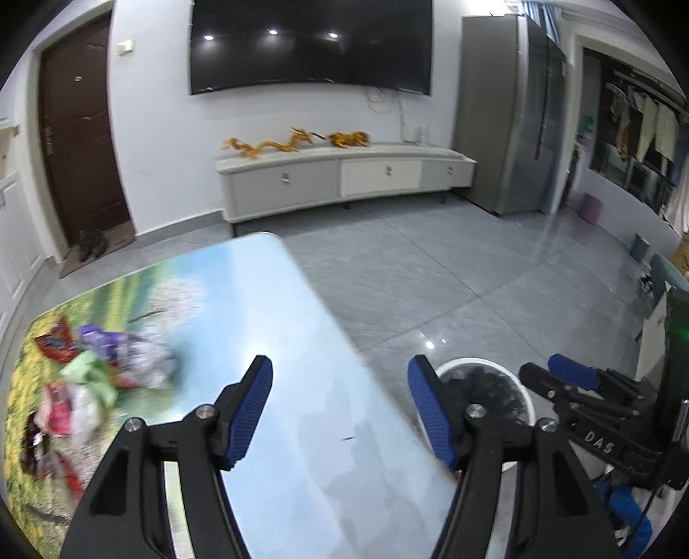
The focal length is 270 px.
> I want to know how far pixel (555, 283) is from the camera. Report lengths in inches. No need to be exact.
45 in
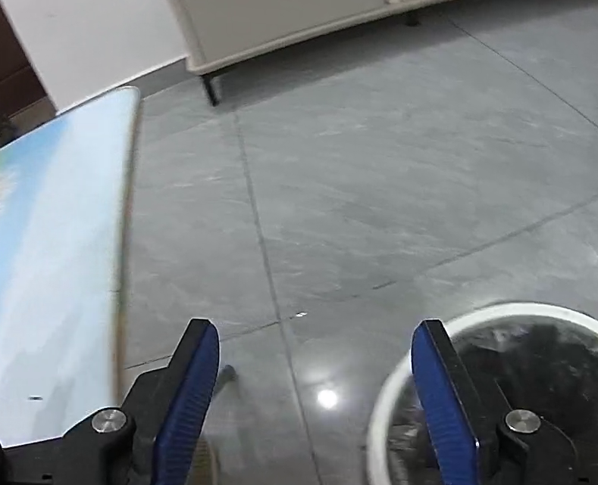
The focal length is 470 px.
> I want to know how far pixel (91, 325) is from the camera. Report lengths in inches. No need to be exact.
9 in
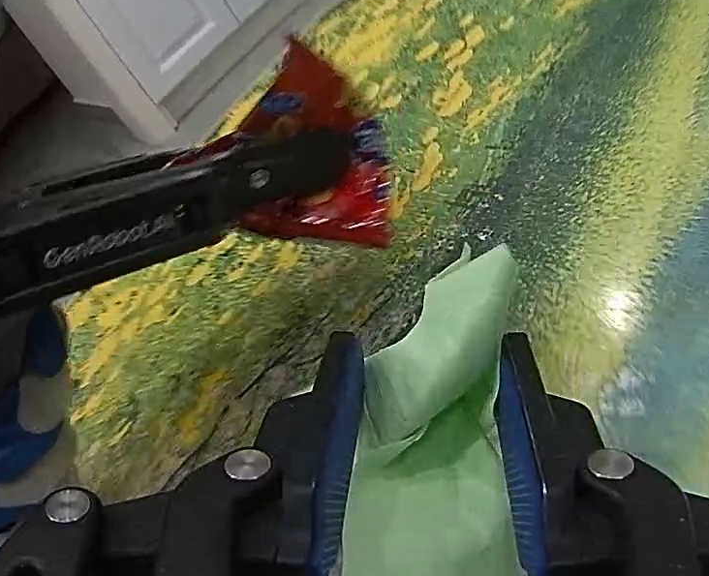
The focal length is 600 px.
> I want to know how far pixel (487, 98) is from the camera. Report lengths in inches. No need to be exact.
11 in
